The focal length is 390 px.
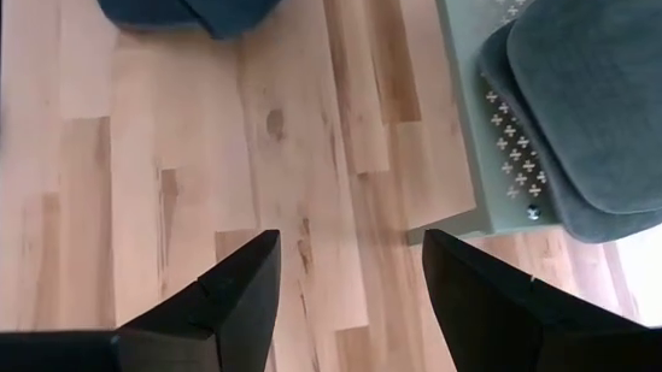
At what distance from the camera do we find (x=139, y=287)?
340 millimetres

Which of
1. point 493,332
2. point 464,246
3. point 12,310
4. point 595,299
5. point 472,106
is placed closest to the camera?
point 493,332

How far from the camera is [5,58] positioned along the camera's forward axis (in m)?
0.354

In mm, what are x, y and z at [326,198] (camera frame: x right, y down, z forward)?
(-5, 11, 382)

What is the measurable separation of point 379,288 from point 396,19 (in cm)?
28.9

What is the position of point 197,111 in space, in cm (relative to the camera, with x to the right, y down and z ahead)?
(-13.1, -7.3, 37.7)

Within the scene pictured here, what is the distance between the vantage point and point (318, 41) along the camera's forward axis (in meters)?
0.412

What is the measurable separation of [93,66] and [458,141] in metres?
0.375

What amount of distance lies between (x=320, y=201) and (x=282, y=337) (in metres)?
0.129

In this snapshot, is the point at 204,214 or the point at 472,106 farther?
the point at 204,214

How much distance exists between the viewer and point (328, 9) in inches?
16.57

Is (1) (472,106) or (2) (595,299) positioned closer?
(1) (472,106)

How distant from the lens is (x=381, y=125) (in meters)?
0.406

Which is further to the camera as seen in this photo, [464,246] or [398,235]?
[398,235]

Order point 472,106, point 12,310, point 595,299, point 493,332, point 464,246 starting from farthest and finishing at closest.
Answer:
point 595,299
point 12,310
point 472,106
point 464,246
point 493,332

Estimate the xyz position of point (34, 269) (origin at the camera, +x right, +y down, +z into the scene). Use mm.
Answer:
(-254, 71, 327)

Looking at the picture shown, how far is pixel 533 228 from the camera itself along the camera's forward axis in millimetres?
247

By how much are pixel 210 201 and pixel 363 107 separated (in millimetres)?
180

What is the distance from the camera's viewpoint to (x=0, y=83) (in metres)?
0.349

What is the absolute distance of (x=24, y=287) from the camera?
32.3 cm

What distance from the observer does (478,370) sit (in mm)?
80

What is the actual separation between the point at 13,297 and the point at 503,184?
39.3 centimetres

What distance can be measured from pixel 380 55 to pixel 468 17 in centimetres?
16.2
